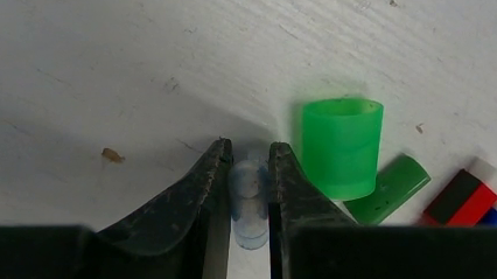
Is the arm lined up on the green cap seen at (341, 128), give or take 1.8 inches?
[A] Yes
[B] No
[A]
